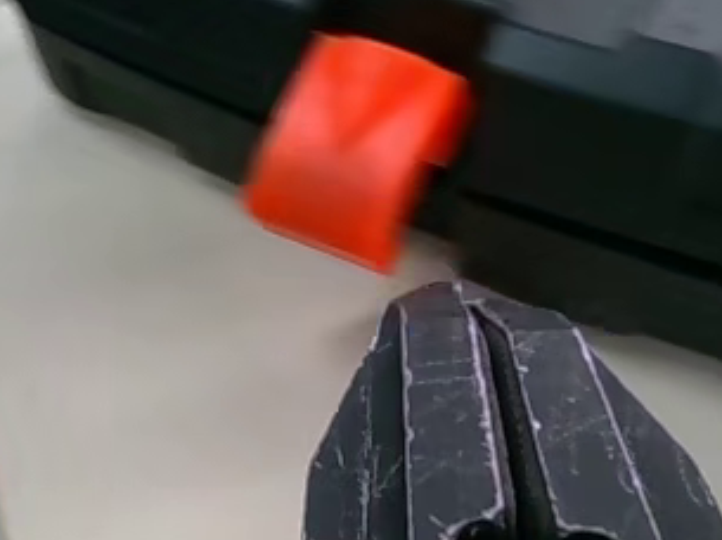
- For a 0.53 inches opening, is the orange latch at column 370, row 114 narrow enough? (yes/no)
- no
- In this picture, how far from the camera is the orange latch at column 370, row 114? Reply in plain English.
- Maybe 6.3 inches.
